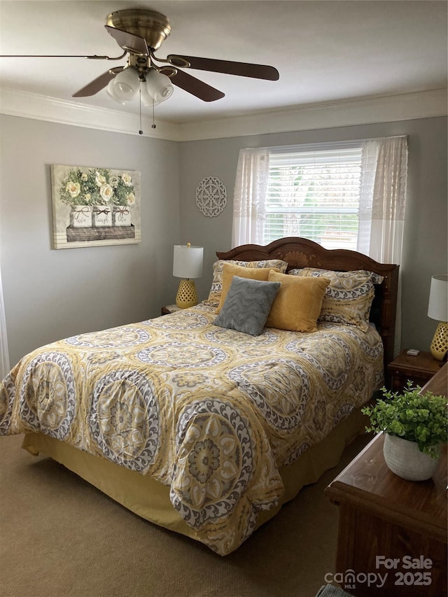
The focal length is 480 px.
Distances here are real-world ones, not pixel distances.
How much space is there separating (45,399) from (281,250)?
2316 millimetres

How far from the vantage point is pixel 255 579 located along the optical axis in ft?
6.82

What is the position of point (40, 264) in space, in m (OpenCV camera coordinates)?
(-1.51, -0.28, 3.95)

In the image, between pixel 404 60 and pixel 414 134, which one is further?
pixel 414 134

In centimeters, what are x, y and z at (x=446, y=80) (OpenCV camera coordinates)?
(149, -146, 320)

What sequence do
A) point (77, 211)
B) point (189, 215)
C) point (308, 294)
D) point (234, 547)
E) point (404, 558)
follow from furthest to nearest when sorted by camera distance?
point (189, 215) > point (77, 211) > point (308, 294) > point (234, 547) > point (404, 558)

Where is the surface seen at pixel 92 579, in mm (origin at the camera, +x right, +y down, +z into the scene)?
(-571, 1217, 2070)

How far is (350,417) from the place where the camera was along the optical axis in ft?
10.5

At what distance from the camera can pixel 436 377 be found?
2396 mm

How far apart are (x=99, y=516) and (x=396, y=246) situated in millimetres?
2826

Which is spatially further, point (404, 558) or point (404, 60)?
point (404, 60)

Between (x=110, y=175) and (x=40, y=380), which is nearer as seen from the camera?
(x=40, y=380)

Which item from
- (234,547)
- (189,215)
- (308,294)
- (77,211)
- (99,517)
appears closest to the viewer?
(234,547)

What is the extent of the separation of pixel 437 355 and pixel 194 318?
1.79m

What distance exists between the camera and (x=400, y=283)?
3.80 meters

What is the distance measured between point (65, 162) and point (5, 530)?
2.84m

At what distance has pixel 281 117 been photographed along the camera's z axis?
14.0ft

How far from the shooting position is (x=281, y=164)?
14.3 ft

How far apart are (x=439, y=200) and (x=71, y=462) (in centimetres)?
313

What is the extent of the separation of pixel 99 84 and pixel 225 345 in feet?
5.44

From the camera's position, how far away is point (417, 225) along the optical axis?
146 inches

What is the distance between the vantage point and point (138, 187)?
4645mm

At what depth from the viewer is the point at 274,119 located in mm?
4305
